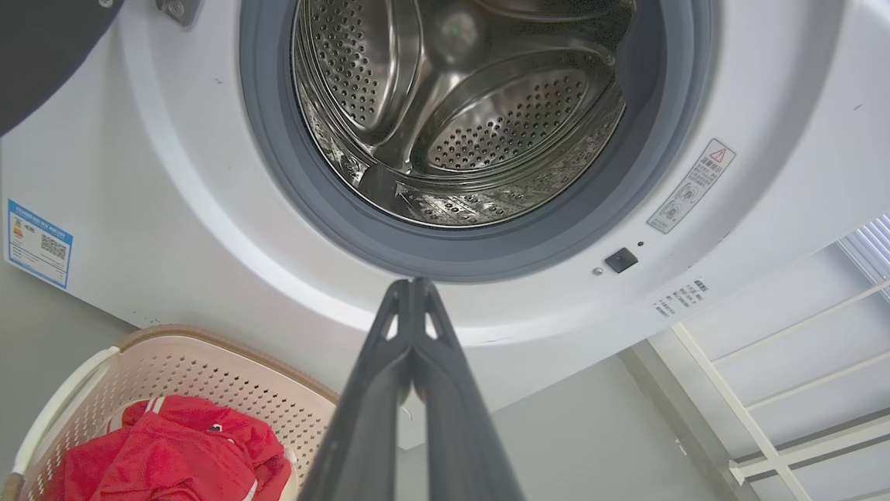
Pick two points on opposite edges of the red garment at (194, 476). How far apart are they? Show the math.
Physical size ~ 23.6 cm
Edges: (53, 476), (288, 476)
Size in pixels = 288 - 53 = 235 px
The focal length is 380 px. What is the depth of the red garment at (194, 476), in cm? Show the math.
Depth = focal length * physical size / size in pixels = 380 * 23.6 / 235 = 38.2 cm
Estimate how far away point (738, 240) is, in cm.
31.5
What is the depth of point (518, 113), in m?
0.684
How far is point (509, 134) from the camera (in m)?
0.709
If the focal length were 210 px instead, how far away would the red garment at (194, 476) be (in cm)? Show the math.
Depth = focal length * physical size / size in pixels = 210 * 23.6 / 235 = 21.1 cm
